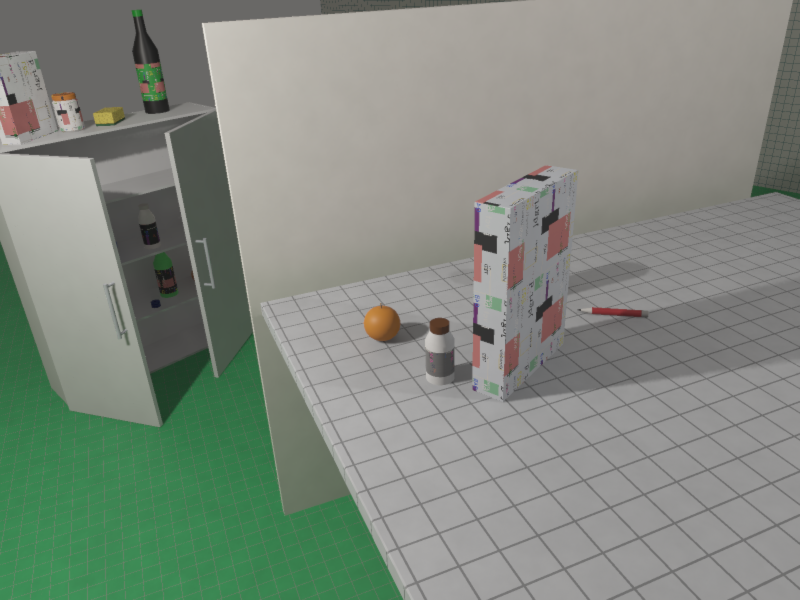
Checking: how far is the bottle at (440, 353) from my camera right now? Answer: approximately 97.7 cm
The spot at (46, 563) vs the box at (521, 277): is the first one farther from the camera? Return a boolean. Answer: true
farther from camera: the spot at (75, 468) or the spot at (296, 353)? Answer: the spot at (75, 468)
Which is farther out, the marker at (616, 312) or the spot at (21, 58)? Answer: the spot at (21, 58)
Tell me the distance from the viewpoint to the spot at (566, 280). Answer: approximately 103.2 cm
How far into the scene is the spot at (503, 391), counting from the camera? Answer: approximately 95.1 cm
